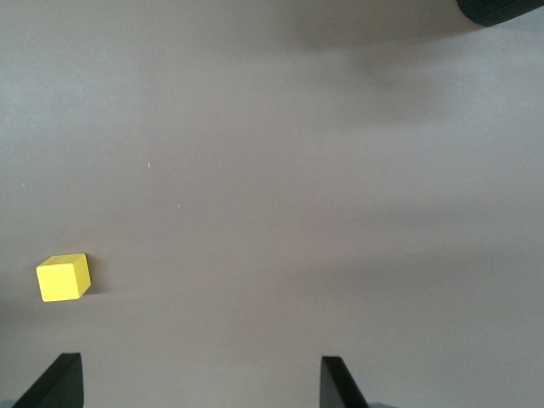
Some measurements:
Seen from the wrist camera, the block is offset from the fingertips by 0.204 meters left.
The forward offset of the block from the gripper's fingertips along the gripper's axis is 0.353 meters.
